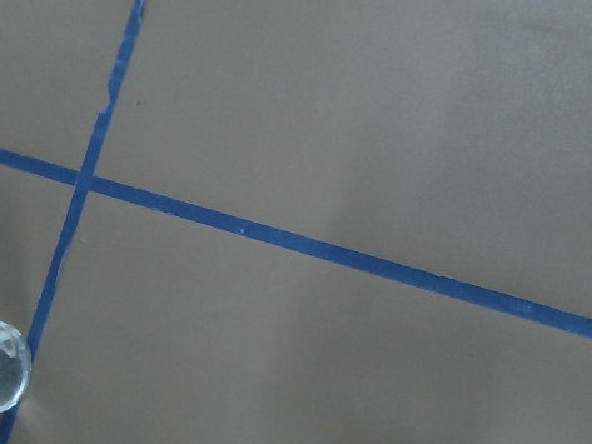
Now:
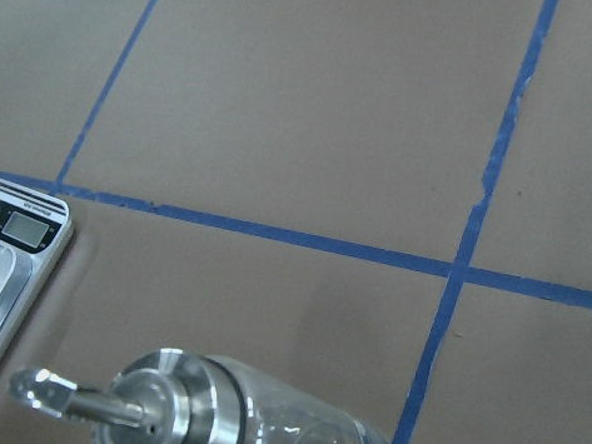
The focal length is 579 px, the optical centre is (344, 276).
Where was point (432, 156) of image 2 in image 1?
[64, 56]
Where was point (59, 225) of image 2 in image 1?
out of view
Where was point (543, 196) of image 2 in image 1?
[158, 108]
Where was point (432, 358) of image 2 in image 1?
[60, 262]
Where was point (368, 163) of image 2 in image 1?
[6, 57]
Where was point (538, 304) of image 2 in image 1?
[147, 213]
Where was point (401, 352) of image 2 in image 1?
[34, 256]
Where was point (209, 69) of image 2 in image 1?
out of view
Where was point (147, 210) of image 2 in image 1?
out of view
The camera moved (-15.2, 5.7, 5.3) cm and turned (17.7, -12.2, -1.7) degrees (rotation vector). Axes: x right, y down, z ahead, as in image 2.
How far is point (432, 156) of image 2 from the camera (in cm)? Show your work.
Match in image 1: (64, 56)
Lens distortion: small
Corrected for the turn = (64, 56) rotated by (-17.7, 12.2, 1.7) degrees = (220, 248)
Parallax in x = 220 − 432 = -212 px
Pixels from centre = 220 − 344 = -124 px
Depth = (focal length × move right − pixels from centre × move ahead) ÷ parallax = (579 × (-15.2) − (-124) × 5.3) ÷ (-212) = (-8800.8 − (-657.2)) ÷ (-212) = -8143.6 ÷ (-212) = 38.4 cm
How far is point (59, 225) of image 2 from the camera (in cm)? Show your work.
Match in image 1: out of view, so can't triangulate
Estimated depth ≈ 47.7 cm
